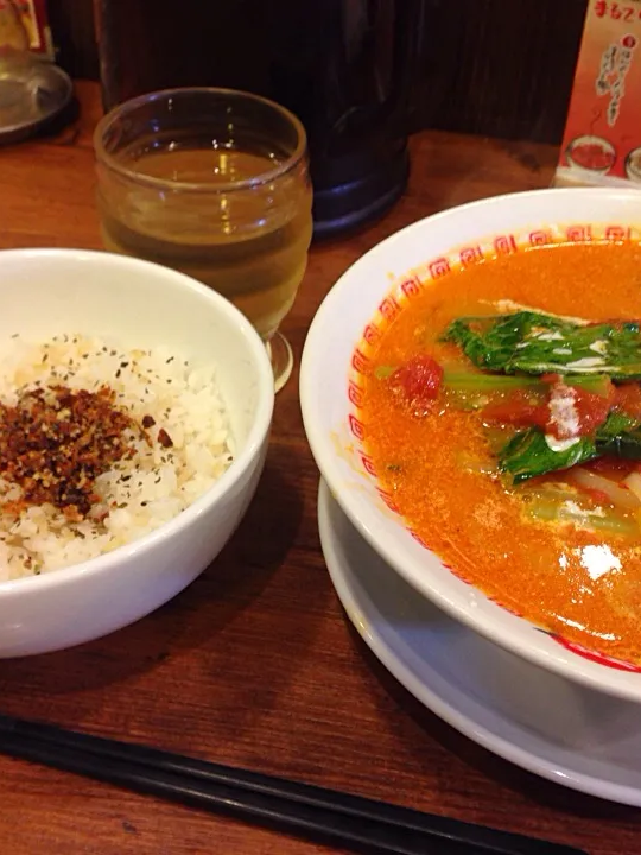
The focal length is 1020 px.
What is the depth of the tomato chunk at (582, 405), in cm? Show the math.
Opposite edges: (550, 384), (610, 408)
Real size ≈ 2.0 cm
Size in the image = √((610 − 550)² + (408 − 384)²) = 65 px
Distance = focal length × real size / size in the image = 1020 × 2.0 / 65 = 31.4 cm
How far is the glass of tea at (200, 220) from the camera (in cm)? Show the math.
Opposite edges: (274, 102), (275, 392)
Real size ≈ 10.6 cm
Size in the image = √((275 − 274)² + (392 − 102)²) = 290 px
Distance = focal length × real size / size in the image = 1020 × 10.6 / 290 = 37.3 cm
